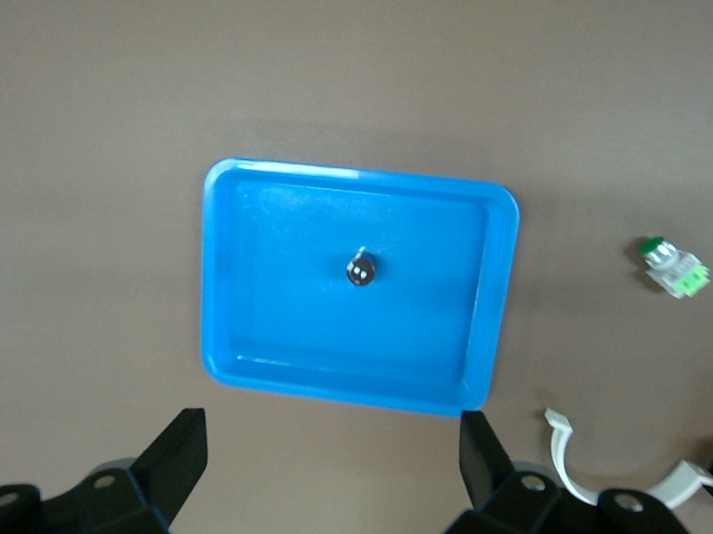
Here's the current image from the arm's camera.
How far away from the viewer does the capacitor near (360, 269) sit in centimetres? Roughly 44.7 cm.
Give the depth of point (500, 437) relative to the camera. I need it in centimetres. It's roughly 52.3 cm from the lens.
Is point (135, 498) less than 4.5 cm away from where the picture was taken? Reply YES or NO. NO
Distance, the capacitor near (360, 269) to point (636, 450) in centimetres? The distance is about 39.9 cm.
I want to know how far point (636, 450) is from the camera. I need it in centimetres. Roughly 51.0 cm from the viewpoint.
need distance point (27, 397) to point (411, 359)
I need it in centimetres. Close to 51.2 cm.
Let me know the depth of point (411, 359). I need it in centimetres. 51.1 cm from the camera.
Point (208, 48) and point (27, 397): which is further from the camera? Point (27, 397) is farther.
